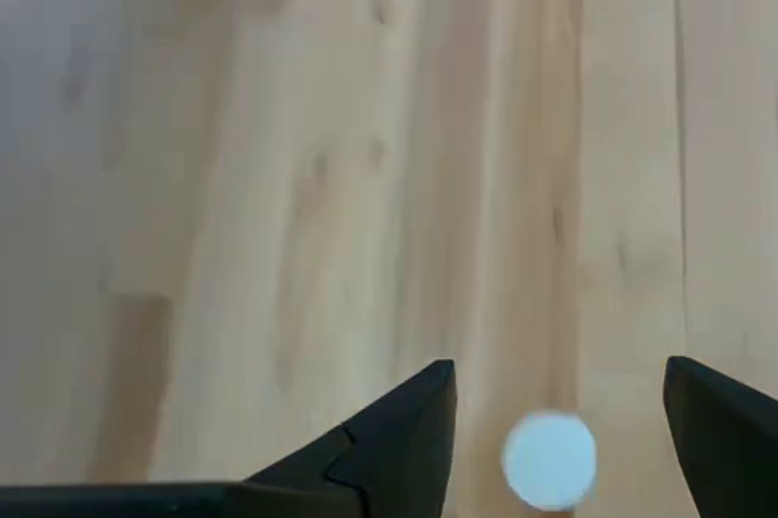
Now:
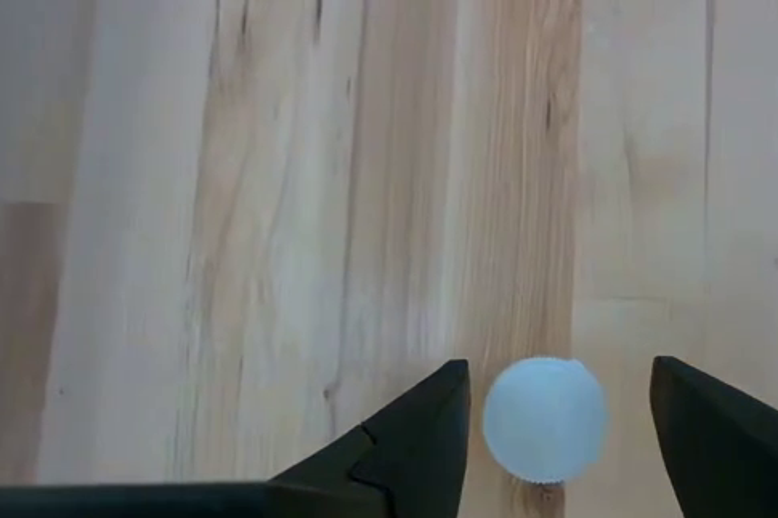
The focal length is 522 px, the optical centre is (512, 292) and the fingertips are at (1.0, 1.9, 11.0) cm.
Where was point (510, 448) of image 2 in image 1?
[526, 479]
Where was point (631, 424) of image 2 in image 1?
[630, 467]
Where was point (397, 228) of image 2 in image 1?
[436, 315]
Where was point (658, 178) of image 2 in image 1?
[646, 271]
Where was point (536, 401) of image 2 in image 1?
[545, 445]
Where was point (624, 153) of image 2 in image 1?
[617, 249]
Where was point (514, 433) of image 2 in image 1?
[529, 471]
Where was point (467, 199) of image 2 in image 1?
[492, 291]
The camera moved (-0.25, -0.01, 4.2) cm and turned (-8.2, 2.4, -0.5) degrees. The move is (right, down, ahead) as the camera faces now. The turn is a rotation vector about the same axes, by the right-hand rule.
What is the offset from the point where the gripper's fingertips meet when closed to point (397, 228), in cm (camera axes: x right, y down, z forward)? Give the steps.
Same point in image 1: (436, 315)
Lens distortion: small, but the point shifts too little to triangulate reliably
Estimated depth ~ 17.6 cm
Right of the camera = (x - centre x) * depth / focal length = (397 - 512) * 17.6 / 522 = -3.9 cm
Down from the camera = (y - centre y) * depth / focal length = (228 - 292) * 17.6 / 522 = -2.2 cm
Offset = (right, down, depth) - fingertips = (-3.9, -2.2, 17.6) - (1.0, 1.9, 11.0) = (-4.9, -4.1, 6.6) cm
Would the fingertips close on that exact spot? no
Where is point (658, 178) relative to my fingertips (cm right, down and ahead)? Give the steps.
Same point in image 1: (646, 271)
Lens distortion: small
Corrected for the turn = (646, 271) rotated by (8.2, -2.4, 0.5) degrees = (625, 197)
Shift in x = 625 - 658 = -33 px
Pixels from centre = 625 - 512 = 113 px
Depth = (focal length * move right - pixels from centre * move ahead) / shift = (522 * (-0.25) - 113 * 4.2) / (-33) = (-130.5 - 474.6) / (-33) = -605.1 / (-33) = 18.3 cm
Right of the camera = (x - centre x) * depth / focal length = (658 - 512) * 18.3 / 522 = 5.1 cm
Down from the camera = (y - centre y) * depth / focal length = (178 - 292) * 18.3 / 522 = -4.0 cm
Offset = (right, down, depth) - fingertips = (5.1, -4.0, 18.3) - (1.0, 1.9, 11.0) = (4.1, -5.9, 7.3) cm
Would the fingertips close on that exact spot? no
